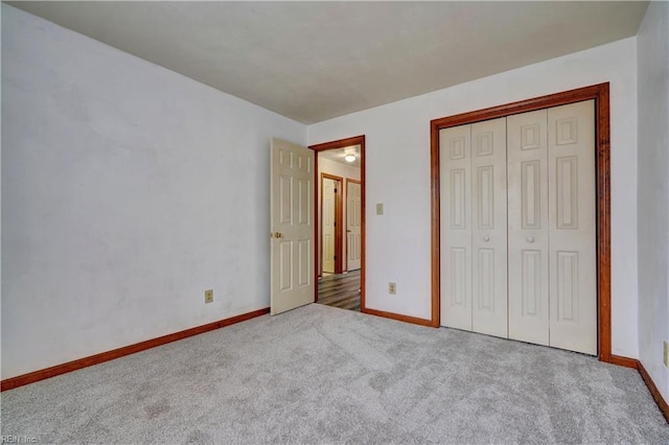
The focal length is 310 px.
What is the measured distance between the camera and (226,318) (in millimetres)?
3074

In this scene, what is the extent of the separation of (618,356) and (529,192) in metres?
1.31

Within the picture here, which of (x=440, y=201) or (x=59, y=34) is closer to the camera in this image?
(x=59, y=34)

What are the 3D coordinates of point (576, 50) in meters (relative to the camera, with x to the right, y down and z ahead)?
(1.81, -1.29, 2.31)

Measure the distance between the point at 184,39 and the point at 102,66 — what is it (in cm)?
66

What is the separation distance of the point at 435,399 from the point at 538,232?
1.64 m

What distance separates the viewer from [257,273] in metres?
3.41

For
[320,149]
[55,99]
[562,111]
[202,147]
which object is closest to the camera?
[55,99]

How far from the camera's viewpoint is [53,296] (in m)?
2.03

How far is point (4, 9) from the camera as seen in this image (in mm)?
1851

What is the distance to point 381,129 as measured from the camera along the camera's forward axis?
3406 millimetres

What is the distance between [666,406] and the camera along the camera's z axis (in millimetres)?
1555

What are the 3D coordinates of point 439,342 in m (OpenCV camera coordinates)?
(0.89, 1.01, 2.60)

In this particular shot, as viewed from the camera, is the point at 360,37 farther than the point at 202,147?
No

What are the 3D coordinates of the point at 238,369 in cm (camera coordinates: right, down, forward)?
(-65, 101, 211)

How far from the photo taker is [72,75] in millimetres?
2123

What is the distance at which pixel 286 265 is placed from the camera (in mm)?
3537

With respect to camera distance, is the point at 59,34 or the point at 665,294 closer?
the point at 665,294

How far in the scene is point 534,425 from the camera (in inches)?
59.4

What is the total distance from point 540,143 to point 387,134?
4.69 feet

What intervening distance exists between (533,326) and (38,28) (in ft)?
13.6

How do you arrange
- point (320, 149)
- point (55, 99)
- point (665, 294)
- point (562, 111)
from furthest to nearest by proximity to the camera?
point (320, 149) → point (562, 111) → point (55, 99) → point (665, 294)

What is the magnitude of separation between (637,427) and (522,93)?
2329 mm
